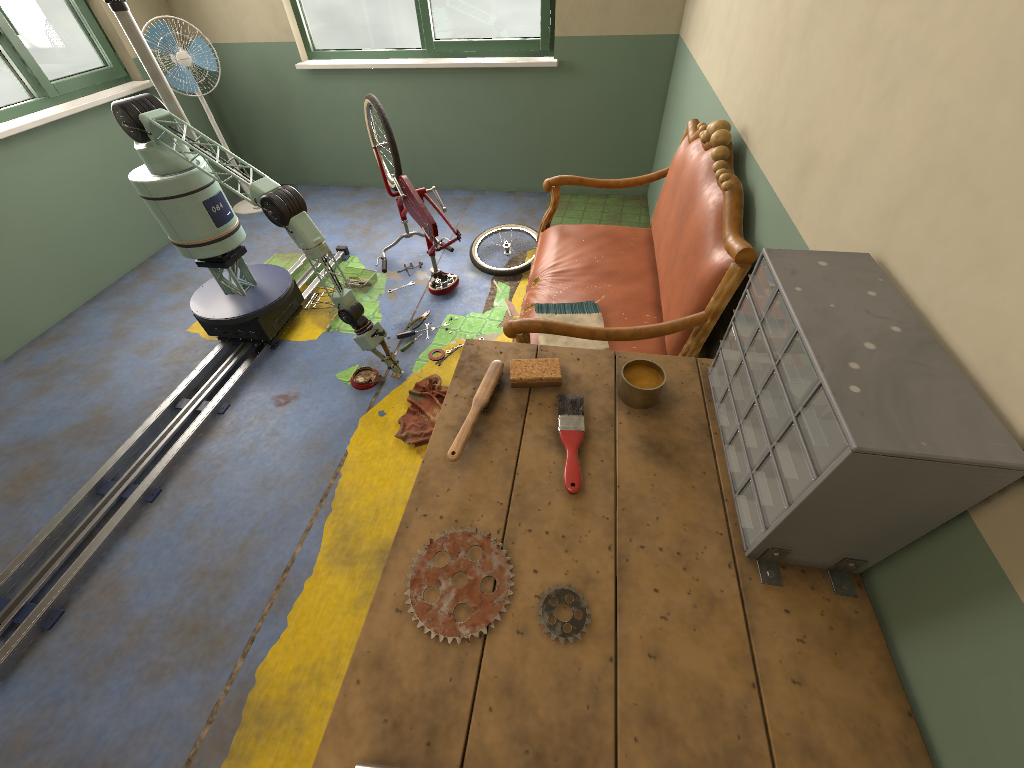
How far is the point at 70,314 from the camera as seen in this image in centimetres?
252.5

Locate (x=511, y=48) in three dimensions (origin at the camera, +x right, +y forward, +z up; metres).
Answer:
(-0.003, 2.840, 2.287)

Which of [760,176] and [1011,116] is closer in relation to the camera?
[1011,116]

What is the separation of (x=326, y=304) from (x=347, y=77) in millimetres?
1878

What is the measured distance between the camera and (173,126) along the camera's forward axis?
5.259ft

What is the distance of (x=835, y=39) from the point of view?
843mm

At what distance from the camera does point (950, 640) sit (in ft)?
1.583

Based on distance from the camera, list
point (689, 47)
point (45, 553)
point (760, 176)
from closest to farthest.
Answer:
point (760, 176) → point (45, 553) → point (689, 47)

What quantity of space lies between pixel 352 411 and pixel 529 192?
2.469 metres

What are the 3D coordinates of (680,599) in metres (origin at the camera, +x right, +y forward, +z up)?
(0.246, 0.608, -0.314)

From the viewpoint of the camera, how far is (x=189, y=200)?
5.657ft

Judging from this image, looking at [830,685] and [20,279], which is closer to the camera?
[830,685]

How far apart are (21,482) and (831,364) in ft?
9.009

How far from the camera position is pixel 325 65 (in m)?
2.987

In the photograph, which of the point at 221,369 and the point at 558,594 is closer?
the point at 558,594

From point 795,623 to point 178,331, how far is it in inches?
117.31

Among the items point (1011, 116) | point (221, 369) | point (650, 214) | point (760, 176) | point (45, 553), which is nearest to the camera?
point (1011, 116)

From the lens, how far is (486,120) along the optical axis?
312.9 centimetres

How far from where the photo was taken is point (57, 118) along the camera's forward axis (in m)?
2.336

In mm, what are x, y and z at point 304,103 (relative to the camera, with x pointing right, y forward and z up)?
(-1619, 3251, 2189)

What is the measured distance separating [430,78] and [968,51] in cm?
324.5

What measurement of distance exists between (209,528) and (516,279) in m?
1.965

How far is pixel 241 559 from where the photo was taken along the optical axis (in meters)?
1.476
